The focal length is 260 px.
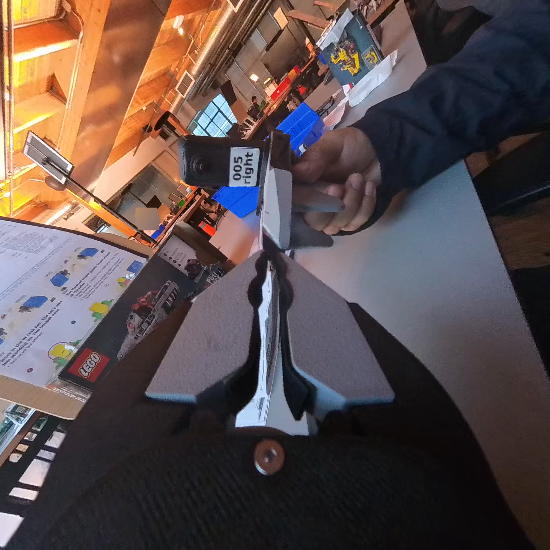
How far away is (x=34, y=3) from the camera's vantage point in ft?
9.766

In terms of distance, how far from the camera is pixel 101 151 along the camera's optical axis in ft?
16.218

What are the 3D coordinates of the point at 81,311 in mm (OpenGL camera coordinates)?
(-341, -65, -443)

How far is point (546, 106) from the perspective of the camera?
23.0cm

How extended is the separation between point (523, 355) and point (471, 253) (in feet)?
0.259

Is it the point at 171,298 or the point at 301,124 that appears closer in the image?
the point at 171,298

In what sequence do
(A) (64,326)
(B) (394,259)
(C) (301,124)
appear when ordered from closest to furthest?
(B) (394,259) → (A) (64,326) → (C) (301,124)

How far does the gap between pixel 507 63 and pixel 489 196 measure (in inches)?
4.80

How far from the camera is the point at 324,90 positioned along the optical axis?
122.8 cm

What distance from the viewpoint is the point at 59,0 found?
322.4 centimetres

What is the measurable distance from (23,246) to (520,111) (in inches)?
30.56

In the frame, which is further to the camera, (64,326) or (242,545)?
(64,326)

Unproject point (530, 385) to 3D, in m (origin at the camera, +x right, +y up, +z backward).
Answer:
(0.119, -0.052, -0.121)

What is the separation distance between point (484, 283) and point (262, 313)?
0.198m

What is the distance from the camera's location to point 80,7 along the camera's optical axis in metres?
3.257

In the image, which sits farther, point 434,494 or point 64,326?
point 64,326

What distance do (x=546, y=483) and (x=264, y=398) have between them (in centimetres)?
18.1

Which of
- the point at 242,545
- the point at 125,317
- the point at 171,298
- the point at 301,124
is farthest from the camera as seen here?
the point at 301,124

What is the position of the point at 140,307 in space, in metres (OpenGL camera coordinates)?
(-0.189, -0.045, -0.352)

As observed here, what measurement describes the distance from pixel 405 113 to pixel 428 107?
18mm

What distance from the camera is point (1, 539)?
1.716m

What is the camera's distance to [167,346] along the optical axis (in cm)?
7.7

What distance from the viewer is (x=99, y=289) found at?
1.565ft
